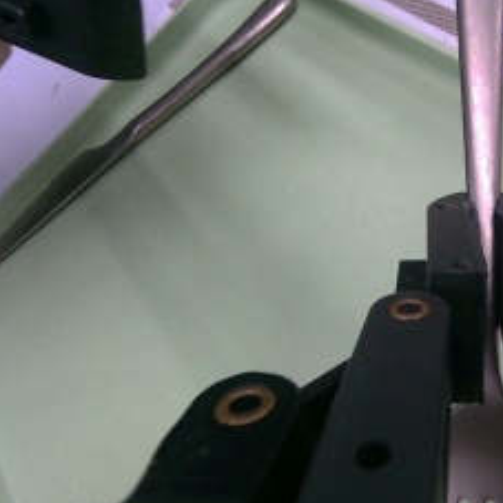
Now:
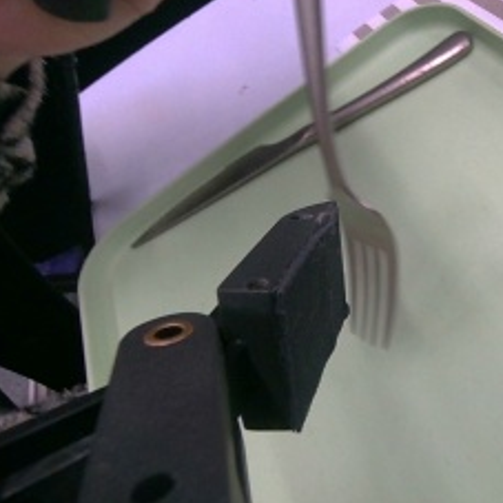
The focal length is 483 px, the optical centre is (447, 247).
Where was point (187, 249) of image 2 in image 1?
[26, 281]
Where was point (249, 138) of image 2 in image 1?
[70, 144]
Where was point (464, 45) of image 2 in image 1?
[286, 3]
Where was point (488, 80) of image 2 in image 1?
[319, 38]
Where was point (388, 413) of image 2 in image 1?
hidden
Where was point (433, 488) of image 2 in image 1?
hidden
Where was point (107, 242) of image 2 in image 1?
out of view
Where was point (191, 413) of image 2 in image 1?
on the gripper
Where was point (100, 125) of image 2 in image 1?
out of view
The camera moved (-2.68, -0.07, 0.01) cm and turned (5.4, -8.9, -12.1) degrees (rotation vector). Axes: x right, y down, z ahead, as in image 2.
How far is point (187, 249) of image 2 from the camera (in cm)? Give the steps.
Same point in image 1: (26, 281)
Lens distortion: small
Without the rotation = (26, 281) rotated by (-5.4, 8.9, 12.1) degrees = (139, 248)
Shift in x = 139 - 187 = -48 px
Pixels from centre = 139 - 447 = -308 px
Depth = (focal length * move right - pixels from centre * move ahead) / shift = (483 * (-2.68) - (-308) * 0.01) / (-48) = (-1294.44 - (-3.08)) / (-48) = -1291.36 / (-48) = 26.9 cm
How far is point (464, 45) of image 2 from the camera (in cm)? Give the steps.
Same point in image 1: (286, 3)
Lens distortion: small
Without the rotation = (286, 3) rotated by (-5.4, 8.9, 12.1) degrees = (416, 45)
Shift in x = 416 - 464 = -48 px
Pixels from centre = 416 - 447 = -31 px
Depth = (focal length * move right - pixels from centre * move ahead) / shift = (483 * (-2.68) - (-31) * 0.01) / (-48) = (-1294.44 - (-0.31)) / (-48) = -1294.13 / (-48) = 27.0 cm
